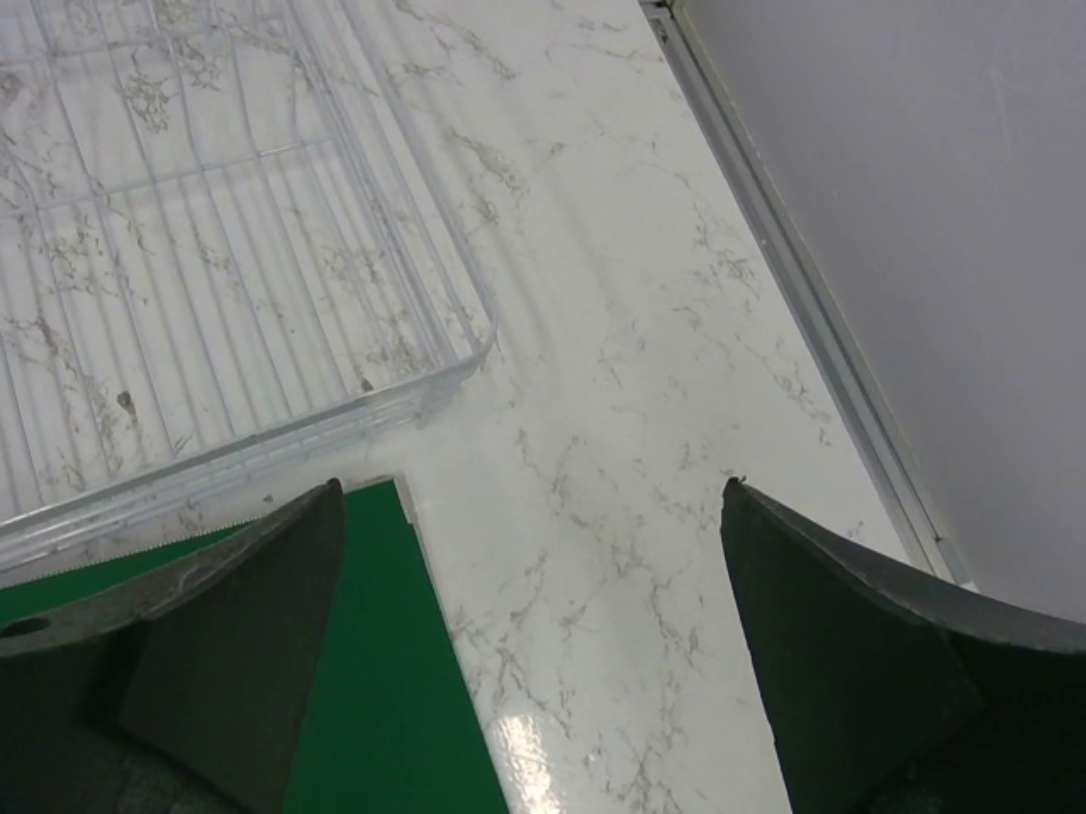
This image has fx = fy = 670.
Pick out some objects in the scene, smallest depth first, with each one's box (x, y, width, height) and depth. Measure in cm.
1. green mat: [0, 482, 507, 332]; 30.7 cm
2. clear plastic tray: [0, 0, 495, 582]; 39.8 cm

